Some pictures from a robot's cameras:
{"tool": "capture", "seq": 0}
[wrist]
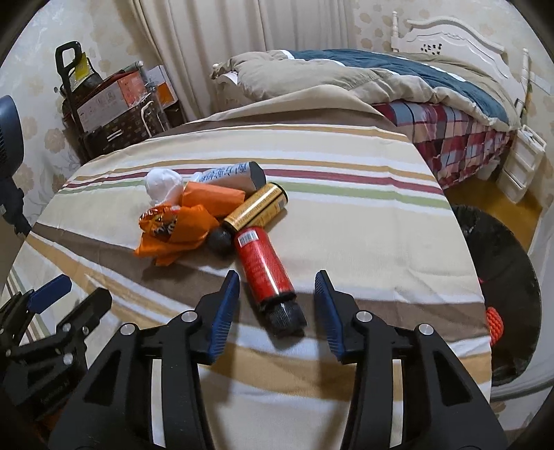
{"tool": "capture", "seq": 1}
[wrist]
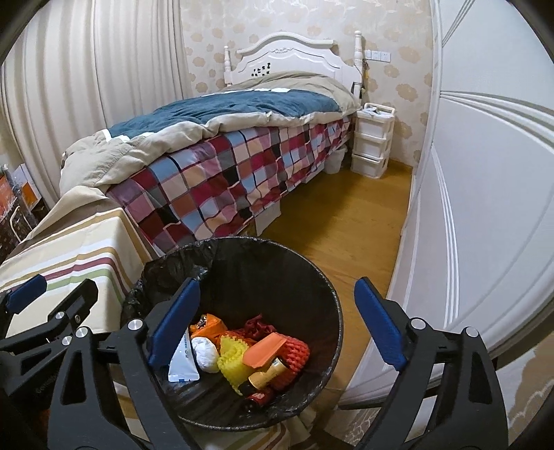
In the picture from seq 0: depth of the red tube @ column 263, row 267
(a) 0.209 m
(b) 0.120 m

b

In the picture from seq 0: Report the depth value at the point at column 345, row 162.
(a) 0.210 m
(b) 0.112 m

a

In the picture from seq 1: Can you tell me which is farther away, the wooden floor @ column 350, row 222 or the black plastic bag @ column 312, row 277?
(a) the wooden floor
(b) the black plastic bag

a

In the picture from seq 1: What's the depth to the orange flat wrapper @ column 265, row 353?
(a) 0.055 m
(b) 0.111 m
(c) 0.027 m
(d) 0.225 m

d

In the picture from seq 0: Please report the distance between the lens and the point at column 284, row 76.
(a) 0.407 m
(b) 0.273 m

a

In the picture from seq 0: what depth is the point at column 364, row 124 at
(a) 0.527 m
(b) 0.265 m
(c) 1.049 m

b

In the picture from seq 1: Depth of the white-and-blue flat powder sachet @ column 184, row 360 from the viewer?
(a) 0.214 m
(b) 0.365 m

a

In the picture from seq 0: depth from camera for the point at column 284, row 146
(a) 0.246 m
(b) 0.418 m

a

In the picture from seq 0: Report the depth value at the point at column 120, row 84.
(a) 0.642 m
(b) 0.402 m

a

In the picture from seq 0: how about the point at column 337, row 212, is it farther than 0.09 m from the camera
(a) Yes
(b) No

a

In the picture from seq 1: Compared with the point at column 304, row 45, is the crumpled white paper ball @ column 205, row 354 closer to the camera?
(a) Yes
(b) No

a

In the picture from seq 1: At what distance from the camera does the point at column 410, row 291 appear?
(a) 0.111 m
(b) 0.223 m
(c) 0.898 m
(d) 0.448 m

d

